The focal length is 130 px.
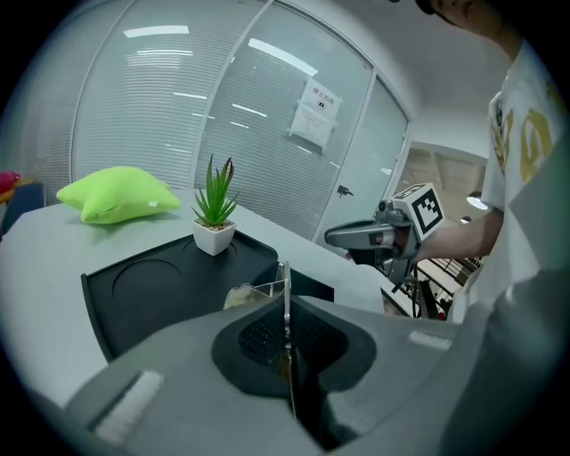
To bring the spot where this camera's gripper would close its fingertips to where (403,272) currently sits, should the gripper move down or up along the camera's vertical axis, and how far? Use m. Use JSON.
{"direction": "down", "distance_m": 0.021}

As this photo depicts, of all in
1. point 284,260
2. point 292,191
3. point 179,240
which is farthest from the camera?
point 292,191

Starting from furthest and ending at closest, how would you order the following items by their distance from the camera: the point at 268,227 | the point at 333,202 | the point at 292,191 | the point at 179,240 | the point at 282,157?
the point at 333,202
the point at 292,191
the point at 282,157
the point at 268,227
the point at 179,240

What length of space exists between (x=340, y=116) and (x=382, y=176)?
881 mm

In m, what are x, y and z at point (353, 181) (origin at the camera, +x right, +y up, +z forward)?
(0.645, 0.463, 1.178)

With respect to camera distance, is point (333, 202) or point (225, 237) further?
point (333, 202)

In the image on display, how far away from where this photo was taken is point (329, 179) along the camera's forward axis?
107.9 centimetres

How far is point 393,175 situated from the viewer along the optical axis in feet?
4.38

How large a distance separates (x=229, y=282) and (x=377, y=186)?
1724mm

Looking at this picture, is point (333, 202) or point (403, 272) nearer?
point (403, 272)

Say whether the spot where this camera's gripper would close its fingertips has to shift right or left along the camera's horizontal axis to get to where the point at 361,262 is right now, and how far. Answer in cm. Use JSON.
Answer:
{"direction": "right", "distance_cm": 13.5}

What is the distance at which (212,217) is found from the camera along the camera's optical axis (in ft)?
0.55

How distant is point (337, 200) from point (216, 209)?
1.21m

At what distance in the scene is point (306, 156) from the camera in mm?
915

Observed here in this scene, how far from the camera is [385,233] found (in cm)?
17.7

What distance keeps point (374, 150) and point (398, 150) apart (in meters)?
0.52

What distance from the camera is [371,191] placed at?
1.34 m

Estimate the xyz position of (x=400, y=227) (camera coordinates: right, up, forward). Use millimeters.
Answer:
(175, 2, 170)

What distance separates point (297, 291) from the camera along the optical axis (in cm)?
23.2

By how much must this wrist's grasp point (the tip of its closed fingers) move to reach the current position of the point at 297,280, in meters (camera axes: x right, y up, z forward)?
(0.011, -0.037, 0.118)

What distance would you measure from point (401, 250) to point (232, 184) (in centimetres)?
90.0

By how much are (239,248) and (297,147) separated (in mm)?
901

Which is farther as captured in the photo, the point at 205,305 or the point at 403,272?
the point at 403,272

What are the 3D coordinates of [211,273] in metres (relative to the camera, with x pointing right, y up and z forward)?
(-0.095, -0.057, 0.154)

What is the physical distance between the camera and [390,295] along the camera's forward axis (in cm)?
132.6

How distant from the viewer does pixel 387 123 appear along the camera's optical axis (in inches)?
39.80

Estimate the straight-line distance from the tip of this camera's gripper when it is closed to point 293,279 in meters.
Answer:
0.12
